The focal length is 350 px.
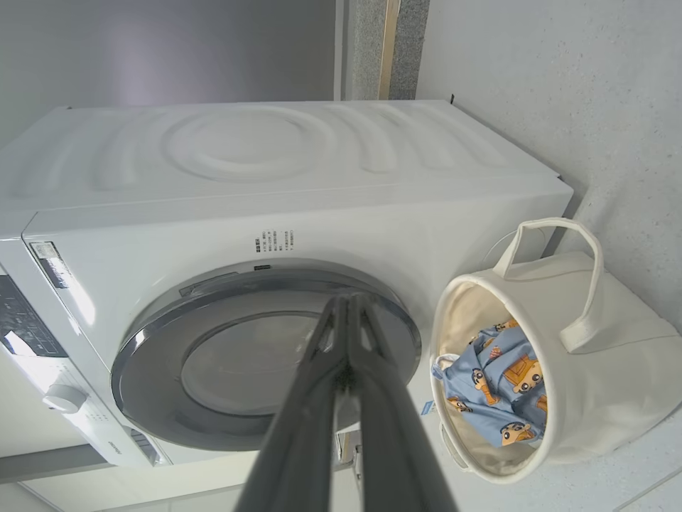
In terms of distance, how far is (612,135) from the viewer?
0.470 meters

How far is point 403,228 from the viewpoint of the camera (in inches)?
18.24

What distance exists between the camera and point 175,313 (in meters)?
0.425

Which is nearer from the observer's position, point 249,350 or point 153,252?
point 153,252

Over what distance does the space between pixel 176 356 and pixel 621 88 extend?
0.732m

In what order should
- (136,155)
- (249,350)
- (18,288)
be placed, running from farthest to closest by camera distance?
(249,350), (136,155), (18,288)

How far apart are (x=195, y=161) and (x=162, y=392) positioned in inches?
14.67

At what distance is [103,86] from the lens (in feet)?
3.088

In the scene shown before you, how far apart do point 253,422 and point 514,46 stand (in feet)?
2.915

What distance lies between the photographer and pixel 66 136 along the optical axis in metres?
0.528

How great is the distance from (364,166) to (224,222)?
0.709 feet

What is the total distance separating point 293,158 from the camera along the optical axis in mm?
506

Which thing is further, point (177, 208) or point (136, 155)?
point (136, 155)

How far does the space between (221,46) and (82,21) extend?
1.109 feet

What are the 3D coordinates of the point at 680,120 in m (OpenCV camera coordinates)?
(0.398, -0.159, 0.382)

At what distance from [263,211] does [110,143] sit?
294mm

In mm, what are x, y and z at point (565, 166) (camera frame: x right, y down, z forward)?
(366, -147, 555)

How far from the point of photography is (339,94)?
114.2 centimetres

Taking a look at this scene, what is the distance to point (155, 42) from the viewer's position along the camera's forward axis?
927mm

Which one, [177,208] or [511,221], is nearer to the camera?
[177,208]

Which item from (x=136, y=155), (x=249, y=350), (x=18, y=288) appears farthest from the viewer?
(x=249, y=350)

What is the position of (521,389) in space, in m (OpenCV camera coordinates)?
(0.214, 0.160, 0.408)

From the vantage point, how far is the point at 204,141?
52.7 centimetres
